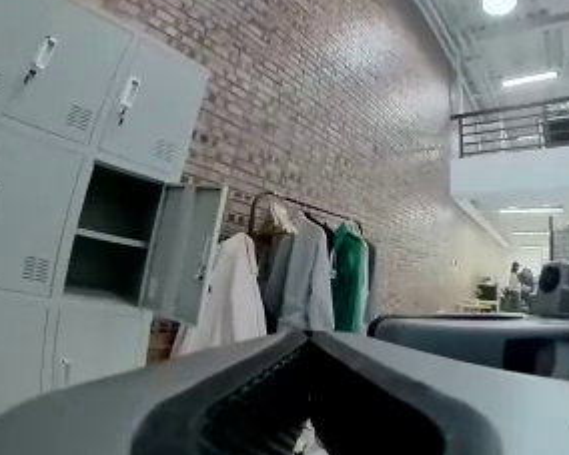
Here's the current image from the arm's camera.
Is an open door in the frame?
yep
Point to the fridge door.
I can't tell, because I don't see any fridge door.
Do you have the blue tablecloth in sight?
nope
